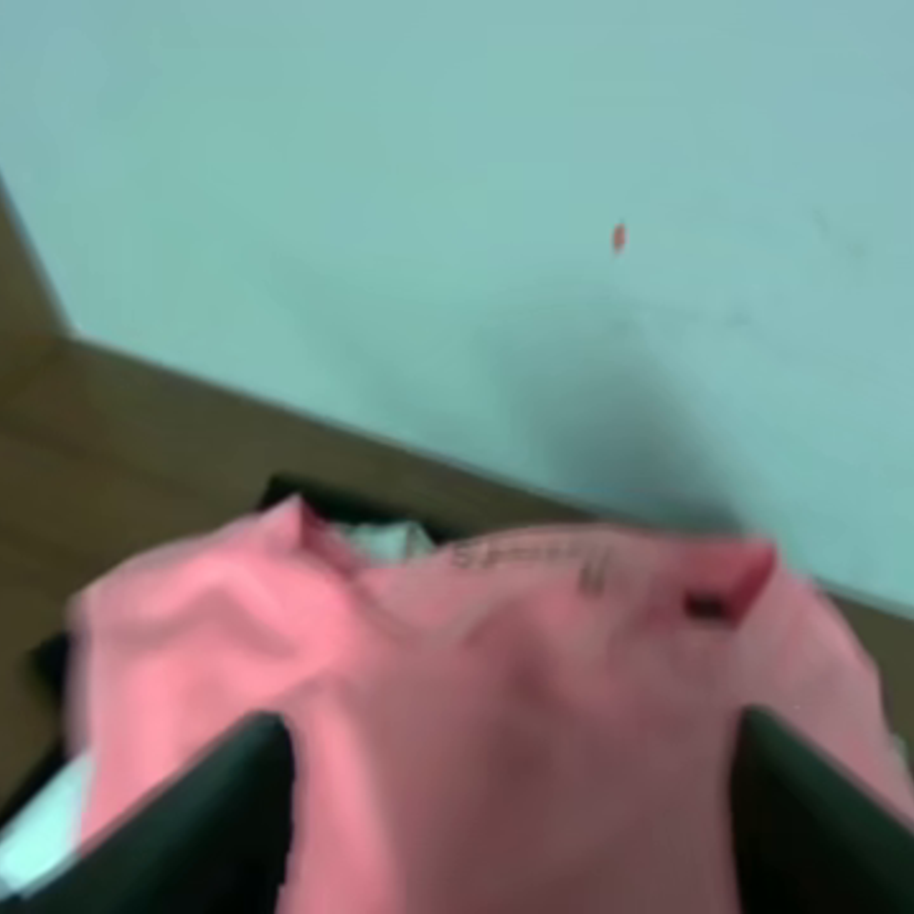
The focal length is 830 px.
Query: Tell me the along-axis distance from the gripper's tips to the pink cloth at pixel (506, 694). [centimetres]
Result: 12.7
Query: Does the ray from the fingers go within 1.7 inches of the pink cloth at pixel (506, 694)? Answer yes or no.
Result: No.
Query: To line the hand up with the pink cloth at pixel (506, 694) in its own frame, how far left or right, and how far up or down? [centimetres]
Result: right: 0.4; down: 10.6
